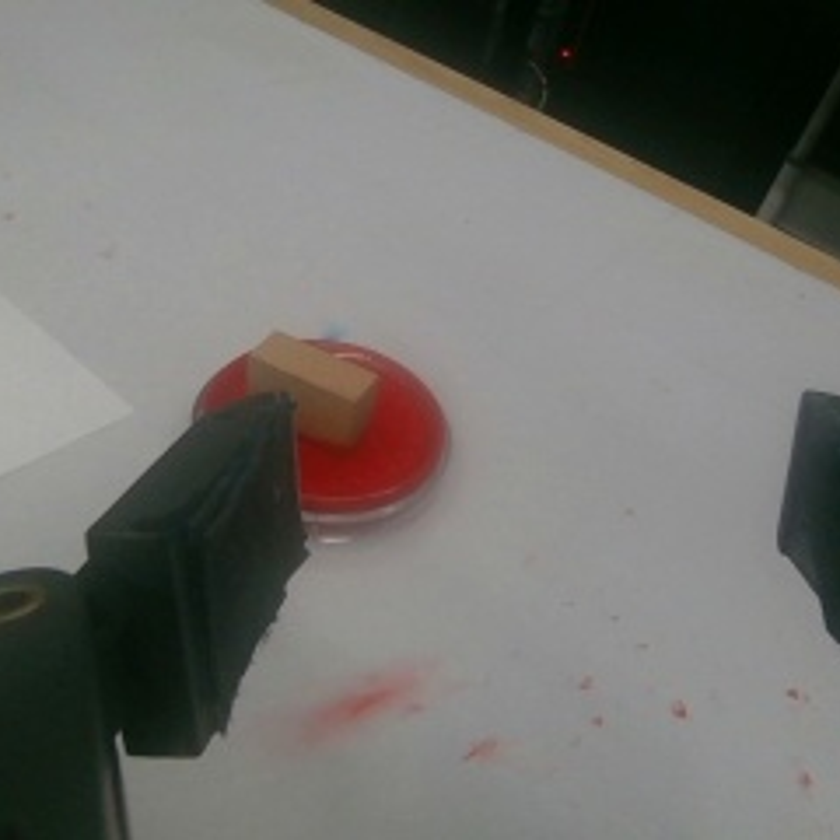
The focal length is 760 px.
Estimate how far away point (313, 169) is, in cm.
39.2
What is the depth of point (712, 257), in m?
0.432
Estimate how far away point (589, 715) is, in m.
0.202
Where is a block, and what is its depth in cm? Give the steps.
Pixel: (313, 386)
Edge pixels: (246, 363), (368, 417)
Span in pixels = sqrt((368 - 246)^2 + (417 - 363)^2) = 133 px
Actual span ≈ 3.9 cm
Distance = focal length * actual span / span in pixels = 760 * 3.9 / 133 = 22.3 cm
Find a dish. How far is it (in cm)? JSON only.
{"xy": [390, 449], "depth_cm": 23.5}
